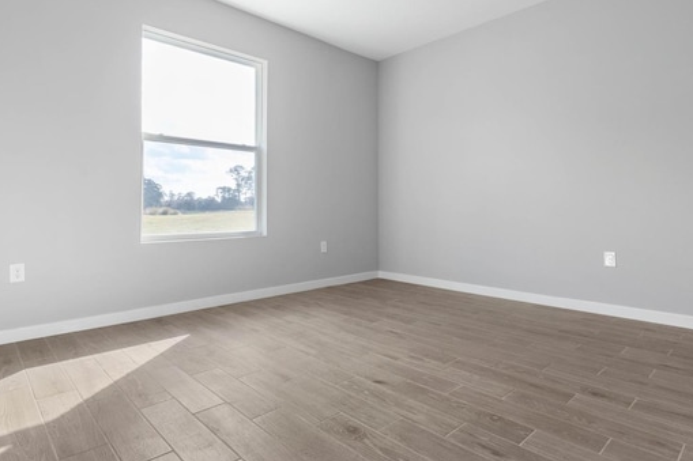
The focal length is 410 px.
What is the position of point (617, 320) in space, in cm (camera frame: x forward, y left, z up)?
(317, -199, -66)

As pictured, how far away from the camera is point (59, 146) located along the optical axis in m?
2.60

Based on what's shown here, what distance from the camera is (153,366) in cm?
214

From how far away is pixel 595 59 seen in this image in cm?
330

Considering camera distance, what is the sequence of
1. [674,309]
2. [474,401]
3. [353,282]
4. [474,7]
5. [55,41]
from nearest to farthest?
[474,401] < [55,41] < [674,309] < [474,7] < [353,282]

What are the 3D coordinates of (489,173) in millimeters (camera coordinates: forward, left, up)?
(4012, -1368, 556)

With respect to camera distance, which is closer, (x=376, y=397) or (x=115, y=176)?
(x=376, y=397)

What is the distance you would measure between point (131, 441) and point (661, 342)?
9.67 ft

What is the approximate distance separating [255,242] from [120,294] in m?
1.20

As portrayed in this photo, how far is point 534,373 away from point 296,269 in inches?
97.7

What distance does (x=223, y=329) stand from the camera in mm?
2823

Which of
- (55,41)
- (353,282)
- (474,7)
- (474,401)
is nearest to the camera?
(474,401)

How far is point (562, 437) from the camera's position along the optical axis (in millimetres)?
1528

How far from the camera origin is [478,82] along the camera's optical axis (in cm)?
403

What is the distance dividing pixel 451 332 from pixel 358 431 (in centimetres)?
144

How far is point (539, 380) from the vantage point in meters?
2.05

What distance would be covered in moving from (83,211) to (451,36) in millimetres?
3721

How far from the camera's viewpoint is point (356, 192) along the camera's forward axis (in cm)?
471

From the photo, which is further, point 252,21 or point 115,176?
point 252,21

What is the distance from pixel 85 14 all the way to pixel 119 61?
1.14ft

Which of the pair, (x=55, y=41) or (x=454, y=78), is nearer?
(x=55, y=41)

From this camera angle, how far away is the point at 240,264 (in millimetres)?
3664

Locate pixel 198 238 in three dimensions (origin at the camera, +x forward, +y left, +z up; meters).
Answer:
(3.38, 1.24, -0.06)
